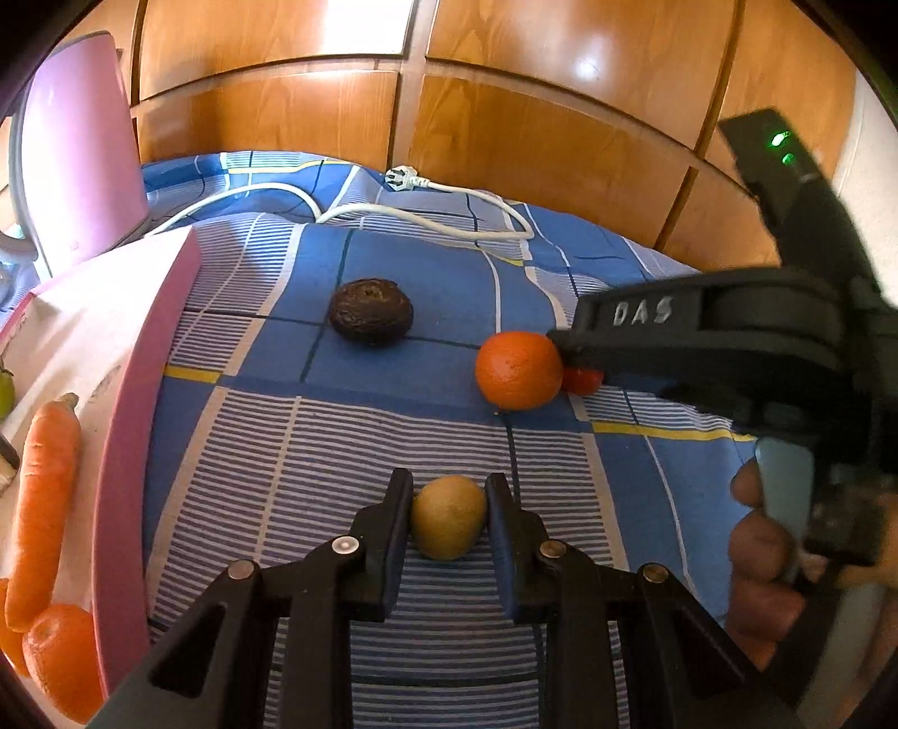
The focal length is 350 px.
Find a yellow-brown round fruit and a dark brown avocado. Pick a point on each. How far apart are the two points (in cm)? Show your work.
Yellow-brown round fruit: pixel (450, 507), depth ≈ 10.0 cm
Dark brown avocado: pixel (372, 312), depth ≈ 15.6 cm
Difference in the image plane ≈ 8.0 cm
Depth difference = 15.6 - 10.0 = 5.6 cm
Straight-line distance = sqrt(difference in the image plane^2 + depth difference^2) = sqrt(8.0^2 + 5.6^2) = 9.8 cm
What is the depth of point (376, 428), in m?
0.135
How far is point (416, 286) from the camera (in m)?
0.193
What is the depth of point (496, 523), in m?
0.091
